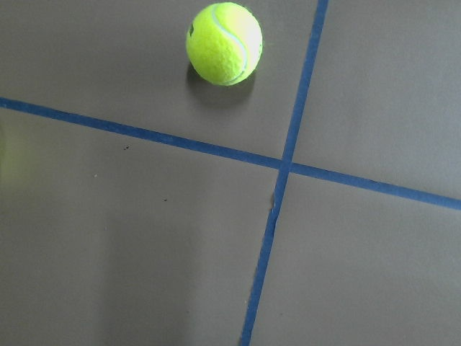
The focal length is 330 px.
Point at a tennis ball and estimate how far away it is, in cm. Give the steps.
Position in the image: (225, 36)
Edges: (186, 43), (261, 43)
Apparent span = 261 - 186 = 75 px
Actual span ~ 6.5 cm
Depth = focal length * actual span / apparent span = 330 * 6.5 / 75 = 28.6 cm
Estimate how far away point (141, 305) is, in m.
0.343
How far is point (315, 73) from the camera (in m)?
0.333
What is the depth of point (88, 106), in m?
0.336
